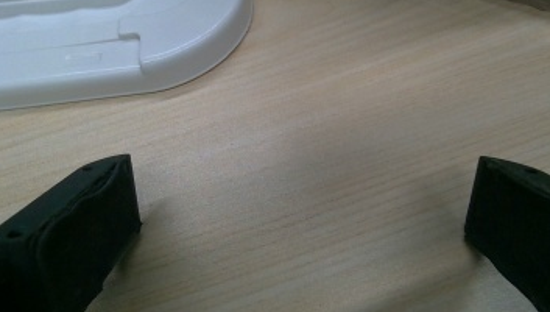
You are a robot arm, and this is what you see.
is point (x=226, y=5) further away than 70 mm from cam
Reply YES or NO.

YES

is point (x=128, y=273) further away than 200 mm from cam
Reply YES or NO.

NO

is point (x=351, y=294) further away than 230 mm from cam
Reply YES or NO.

NO

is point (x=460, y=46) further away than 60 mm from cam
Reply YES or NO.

YES

